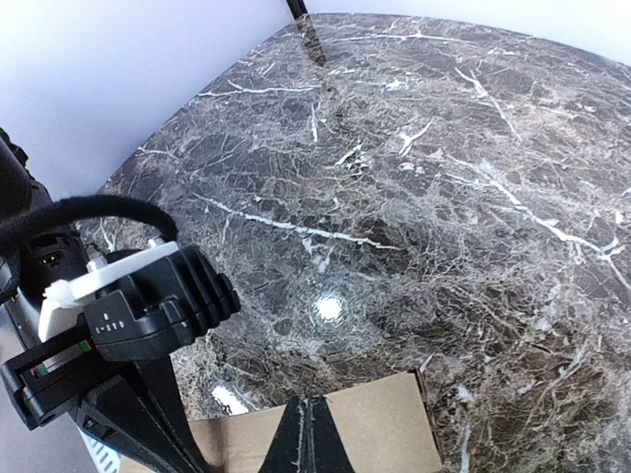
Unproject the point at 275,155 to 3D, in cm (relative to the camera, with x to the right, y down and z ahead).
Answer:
(-3.9, -10.3, 41.5)

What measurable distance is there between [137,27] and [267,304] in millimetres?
585

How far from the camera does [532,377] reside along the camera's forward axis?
0.19 metres

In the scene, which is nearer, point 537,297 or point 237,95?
point 537,297

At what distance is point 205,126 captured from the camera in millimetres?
525

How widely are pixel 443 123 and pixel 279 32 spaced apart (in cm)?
52.5

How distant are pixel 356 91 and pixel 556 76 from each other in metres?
0.29

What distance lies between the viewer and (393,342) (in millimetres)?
243

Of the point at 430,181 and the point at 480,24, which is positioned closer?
the point at 430,181

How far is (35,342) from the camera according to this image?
0.12 metres

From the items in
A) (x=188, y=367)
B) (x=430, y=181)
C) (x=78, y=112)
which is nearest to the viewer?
(x=188, y=367)

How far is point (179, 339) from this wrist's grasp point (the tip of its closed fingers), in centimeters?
4.4

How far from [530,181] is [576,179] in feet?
0.17

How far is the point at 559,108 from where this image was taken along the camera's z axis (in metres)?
0.30

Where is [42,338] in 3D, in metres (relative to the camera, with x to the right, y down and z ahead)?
(-0.110, 0.042, 0.107)

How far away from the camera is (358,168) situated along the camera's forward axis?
35.4 cm

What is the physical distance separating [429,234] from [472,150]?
114mm

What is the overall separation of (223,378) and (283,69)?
0.51 metres

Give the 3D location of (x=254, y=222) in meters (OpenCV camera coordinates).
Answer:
(-0.056, -0.016, 0.362)

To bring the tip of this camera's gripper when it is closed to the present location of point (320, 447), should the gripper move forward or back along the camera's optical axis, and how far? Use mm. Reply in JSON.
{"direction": "back", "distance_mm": 28}

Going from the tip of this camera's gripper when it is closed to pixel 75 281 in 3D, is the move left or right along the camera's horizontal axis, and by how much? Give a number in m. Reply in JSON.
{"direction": "left", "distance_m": 0.072}

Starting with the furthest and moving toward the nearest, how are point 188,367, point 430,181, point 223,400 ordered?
point 430,181, point 188,367, point 223,400

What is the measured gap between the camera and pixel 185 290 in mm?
83

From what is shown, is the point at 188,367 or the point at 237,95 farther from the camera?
the point at 237,95

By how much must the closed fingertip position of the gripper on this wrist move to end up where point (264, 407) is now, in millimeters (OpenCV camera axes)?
(-34, 85, 154)

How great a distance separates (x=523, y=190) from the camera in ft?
0.89

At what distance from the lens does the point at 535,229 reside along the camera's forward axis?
0.811 feet
